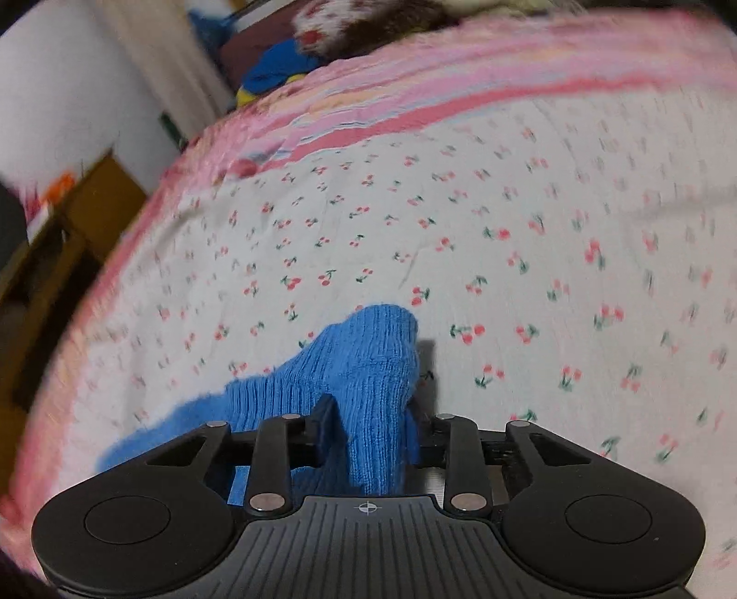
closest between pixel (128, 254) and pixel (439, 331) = pixel (439, 331)
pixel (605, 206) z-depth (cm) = 18.6
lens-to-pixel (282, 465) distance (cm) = 6.9
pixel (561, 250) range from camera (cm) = 18.4
